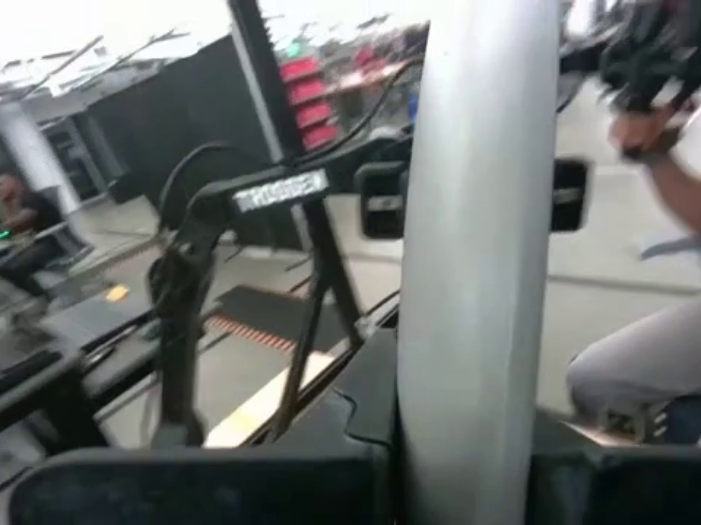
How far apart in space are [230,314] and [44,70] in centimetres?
350.6

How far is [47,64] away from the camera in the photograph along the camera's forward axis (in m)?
4.79

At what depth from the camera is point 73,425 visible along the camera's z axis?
3.211 feet

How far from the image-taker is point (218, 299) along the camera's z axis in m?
3.63

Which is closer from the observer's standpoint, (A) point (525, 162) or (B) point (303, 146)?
(A) point (525, 162)

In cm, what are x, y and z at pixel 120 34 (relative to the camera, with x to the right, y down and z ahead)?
(-228.3, -227.3, 475.8)

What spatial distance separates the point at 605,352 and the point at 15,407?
45.87 inches

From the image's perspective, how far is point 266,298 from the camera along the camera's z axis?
11.187 feet

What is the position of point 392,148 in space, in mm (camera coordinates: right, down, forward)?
(40, -110, 454)

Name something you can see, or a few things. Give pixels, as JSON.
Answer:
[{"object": "pale band", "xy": [473, 250]}]

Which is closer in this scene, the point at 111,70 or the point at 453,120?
the point at 453,120

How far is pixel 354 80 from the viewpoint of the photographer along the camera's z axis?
440.8 cm

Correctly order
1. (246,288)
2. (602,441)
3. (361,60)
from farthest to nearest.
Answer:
(361,60) > (246,288) > (602,441)

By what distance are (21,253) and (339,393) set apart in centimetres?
468.9

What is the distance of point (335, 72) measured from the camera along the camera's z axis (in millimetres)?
4360

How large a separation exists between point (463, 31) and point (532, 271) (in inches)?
1.49

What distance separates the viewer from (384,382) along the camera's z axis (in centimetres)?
7.7

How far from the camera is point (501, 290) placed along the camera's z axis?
0.210ft
